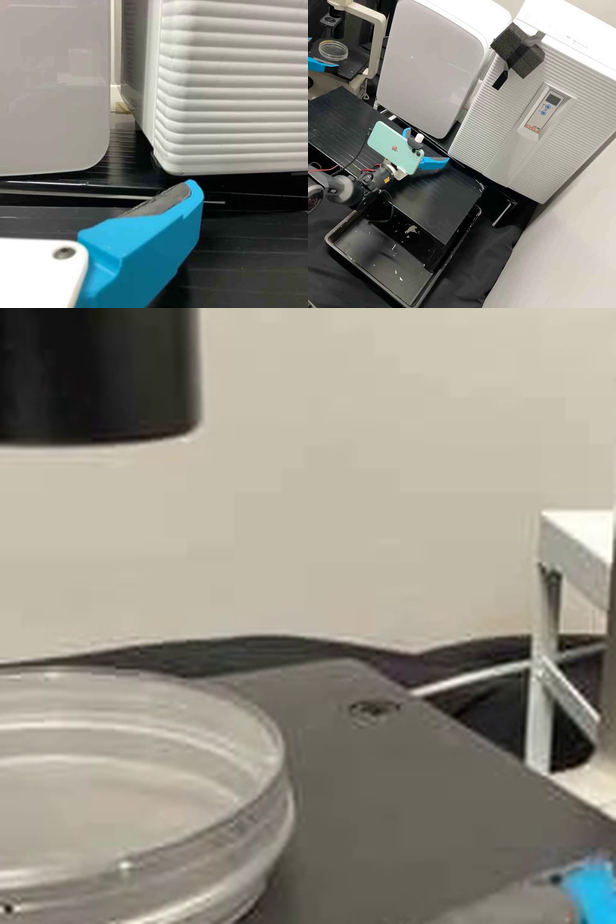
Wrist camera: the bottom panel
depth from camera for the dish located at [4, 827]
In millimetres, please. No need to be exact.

Measured from the camera, the dish located at [4, 827] is 249mm away.

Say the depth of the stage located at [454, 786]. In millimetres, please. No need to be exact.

The camera depth at the stage located at [454, 786] is 281mm.

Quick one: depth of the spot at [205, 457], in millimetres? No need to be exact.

The distance between the camera and the spot at [205, 457] comes out to 1054mm.

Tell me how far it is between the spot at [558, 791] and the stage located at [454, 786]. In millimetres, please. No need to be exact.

The spot at [558, 791] and the stage located at [454, 786] sit about 22mm from each other.

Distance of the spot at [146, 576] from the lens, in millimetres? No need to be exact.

From the lens, the spot at [146, 576] is about 1073mm away.

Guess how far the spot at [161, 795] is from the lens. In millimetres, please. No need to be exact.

The photo places the spot at [161, 795] at a depth of 264mm.

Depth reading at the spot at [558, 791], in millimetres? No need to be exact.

The camera sees the spot at [558, 791] at a depth of 277mm.

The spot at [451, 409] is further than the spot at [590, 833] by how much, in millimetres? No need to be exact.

The distance from the camera to the spot at [451, 409] exceeds that to the spot at [590, 833] by 809mm.

